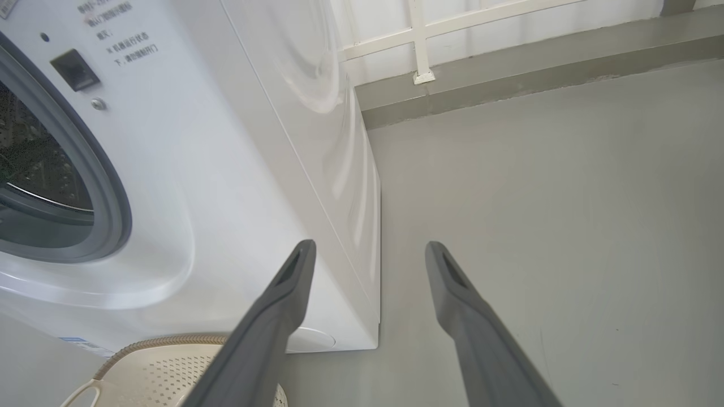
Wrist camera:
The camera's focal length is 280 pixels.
Question: what depth is the surface at (x=664, y=222) at
Give it in m. Just the number.
Answer: 0.446

Question: Of the surface at (x=633, y=210) and the surface at (x=79, y=24), which one is farther from the camera?
Answer: surface at (x=633, y=210)

Question: Could you estimate how far the surface at (x=303, y=46) is from the camera (m)? Just the number.
Answer: 0.299

Question: Quick sanity check: the surface at (x=676, y=199) more than 0.27 m out from the camera? Return a boolean.
Answer: True

Question: Checking: how far is the surface at (x=392, y=230) from my camera right now (m)? Just the number.
Answer: 0.608

